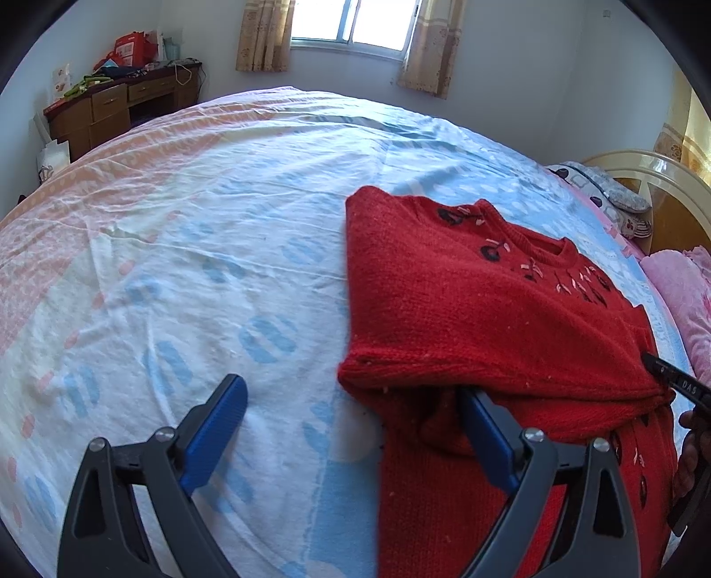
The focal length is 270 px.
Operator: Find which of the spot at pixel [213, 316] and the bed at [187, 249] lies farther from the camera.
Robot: The bed at [187, 249].
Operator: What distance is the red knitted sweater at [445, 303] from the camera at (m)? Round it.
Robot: 0.12 m.
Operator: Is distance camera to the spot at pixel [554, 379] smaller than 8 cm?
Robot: No.
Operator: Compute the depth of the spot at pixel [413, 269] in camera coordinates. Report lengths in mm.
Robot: 132 mm.
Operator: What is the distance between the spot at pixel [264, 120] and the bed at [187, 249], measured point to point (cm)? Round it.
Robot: 39 cm.
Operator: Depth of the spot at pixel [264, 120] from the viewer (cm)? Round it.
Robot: 39 cm.
